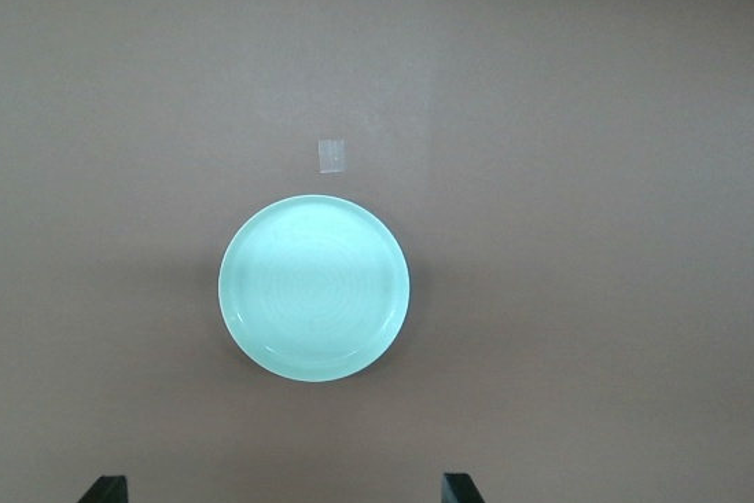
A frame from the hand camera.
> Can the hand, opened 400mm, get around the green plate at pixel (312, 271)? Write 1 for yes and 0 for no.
1
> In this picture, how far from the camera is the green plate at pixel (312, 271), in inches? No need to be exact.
21in from the camera.
